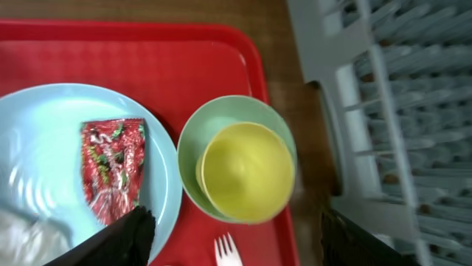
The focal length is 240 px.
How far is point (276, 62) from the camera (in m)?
0.317
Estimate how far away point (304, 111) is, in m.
0.319
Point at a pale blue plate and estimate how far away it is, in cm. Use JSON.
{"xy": [44, 140], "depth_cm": 21.5}
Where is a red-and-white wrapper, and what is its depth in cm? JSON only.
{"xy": [110, 170], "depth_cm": 22.0}
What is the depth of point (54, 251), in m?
0.199
